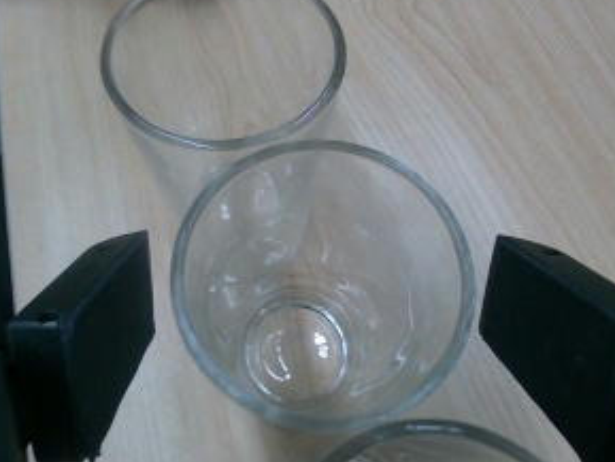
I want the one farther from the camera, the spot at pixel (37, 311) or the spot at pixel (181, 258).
I think the spot at pixel (181, 258).
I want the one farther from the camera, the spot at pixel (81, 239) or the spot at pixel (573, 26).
I think the spot at pixel (573, 26).
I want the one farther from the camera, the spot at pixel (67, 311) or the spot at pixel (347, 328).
I think the spot at pixel (347, 328).
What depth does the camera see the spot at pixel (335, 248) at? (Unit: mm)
216 mm, roughly.
